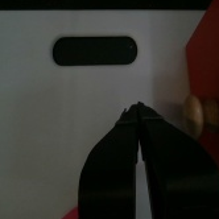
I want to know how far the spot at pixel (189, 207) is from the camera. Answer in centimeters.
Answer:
Approximately 7.1cm.
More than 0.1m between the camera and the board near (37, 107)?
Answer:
Yes.
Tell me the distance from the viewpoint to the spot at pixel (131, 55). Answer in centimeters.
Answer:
Approximately 21.3cm.
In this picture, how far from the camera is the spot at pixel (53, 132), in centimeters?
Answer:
Approximately 20.7cm.
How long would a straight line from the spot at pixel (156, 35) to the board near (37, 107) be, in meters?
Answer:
Approximately 0.134m.
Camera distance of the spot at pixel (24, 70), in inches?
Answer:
Approximately 8.4in.
